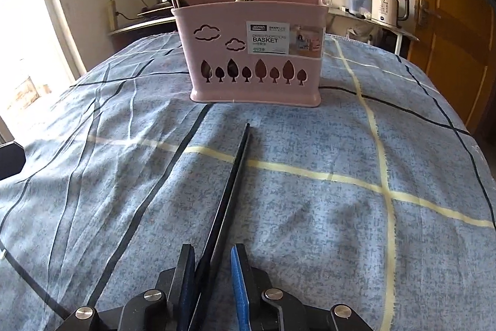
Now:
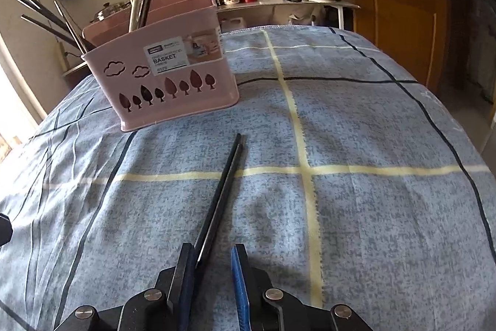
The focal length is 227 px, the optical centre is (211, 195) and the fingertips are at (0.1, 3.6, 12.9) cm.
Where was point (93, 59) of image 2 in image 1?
[186, 17]
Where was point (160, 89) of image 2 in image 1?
[249, 69]
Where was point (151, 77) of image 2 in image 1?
[244, 54]
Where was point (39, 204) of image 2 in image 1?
[81, 156]
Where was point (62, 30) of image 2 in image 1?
out of view
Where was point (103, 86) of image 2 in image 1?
[188, 47]
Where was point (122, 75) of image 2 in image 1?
[213, 42]
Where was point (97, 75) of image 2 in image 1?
[185, 35]
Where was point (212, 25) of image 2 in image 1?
[321, 24]
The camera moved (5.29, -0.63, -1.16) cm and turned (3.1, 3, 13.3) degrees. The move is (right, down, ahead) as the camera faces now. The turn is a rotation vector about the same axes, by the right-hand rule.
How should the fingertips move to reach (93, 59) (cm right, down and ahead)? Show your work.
In image 1: (186, 17)
Lens distortion: too large to triangulate
Estimated depth ≈ 17.9 cm
Right of the camera ≈ -12.1 cm
Down from the camera ≈ -13.9 cm
Offset = (right, down, depth) - fingertips = (-12.1, -13.9, 17.9) - (0.1, 3.6, 12.9) = (-12.2, -17.5, 5.0) cm
Would closing now pinch that exact spot? no
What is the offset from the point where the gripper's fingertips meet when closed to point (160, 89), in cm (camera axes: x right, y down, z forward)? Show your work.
In image 1: (249, 69)
Lens distortion: too large to triangulate
Estimated depth ≈ 21.7 cm
Right of the camera ≈ -5.3 cm
Down from the camera ≈ -11.1 cm
Offset = (right, down, depth) - fingertips = (-5.3, -11.1, 21.7) - (0.1, 3.6, 12.9) = (-5.4, -14.7, 8.8) cm
Would closing now pinch that exact spot? no
